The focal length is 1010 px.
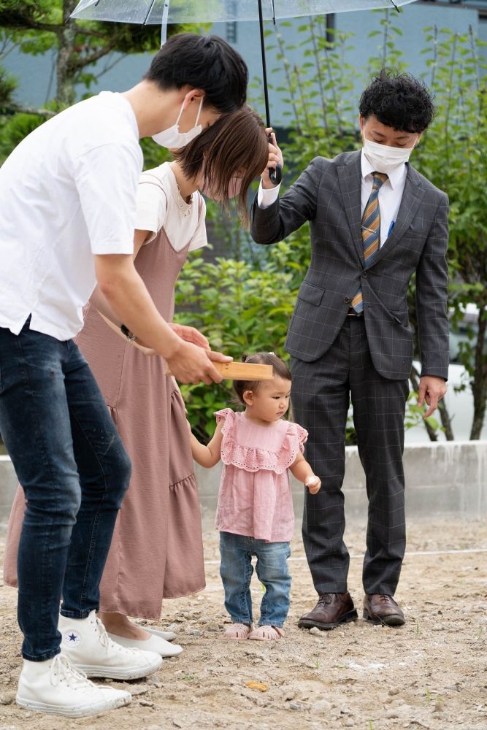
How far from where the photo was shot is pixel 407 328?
3840mm

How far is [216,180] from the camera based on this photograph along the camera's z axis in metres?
2.97

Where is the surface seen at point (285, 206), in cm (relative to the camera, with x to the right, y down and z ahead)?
(16, -59, 377)

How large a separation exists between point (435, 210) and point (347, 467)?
2.25m

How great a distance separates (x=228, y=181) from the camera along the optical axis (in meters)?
2.97

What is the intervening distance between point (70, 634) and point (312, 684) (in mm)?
739

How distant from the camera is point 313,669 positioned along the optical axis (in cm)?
318

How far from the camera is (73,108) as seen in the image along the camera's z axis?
252cm

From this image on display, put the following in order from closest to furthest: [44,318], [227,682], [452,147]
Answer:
[44,318] → [227,682] → [452,147]

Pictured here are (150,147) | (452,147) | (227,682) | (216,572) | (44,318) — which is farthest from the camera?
(150,147)

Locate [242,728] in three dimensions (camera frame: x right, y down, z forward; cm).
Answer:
(0, 94, 259)

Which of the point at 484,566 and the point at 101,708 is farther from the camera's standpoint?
the point at 484,566

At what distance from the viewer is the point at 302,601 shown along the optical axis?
4.22 metres

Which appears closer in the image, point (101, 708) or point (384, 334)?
point (101, 708)

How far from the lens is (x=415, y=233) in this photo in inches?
149

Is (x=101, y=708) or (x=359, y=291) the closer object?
(x=101, y=708)

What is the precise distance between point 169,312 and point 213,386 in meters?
2.75

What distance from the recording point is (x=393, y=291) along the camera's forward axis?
3.78 meters

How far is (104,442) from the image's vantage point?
2.77m

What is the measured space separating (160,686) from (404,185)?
2050mm

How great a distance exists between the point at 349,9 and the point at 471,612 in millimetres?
2412

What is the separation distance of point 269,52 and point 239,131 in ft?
24.1

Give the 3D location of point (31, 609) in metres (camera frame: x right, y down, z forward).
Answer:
(-0.54, 0.62, 2.55)
